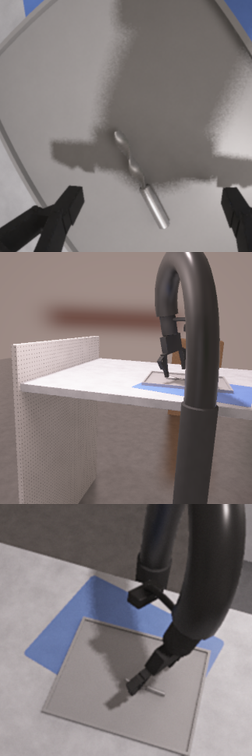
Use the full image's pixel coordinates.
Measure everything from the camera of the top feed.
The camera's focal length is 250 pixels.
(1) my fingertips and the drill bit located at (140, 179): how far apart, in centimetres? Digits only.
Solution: 2.5
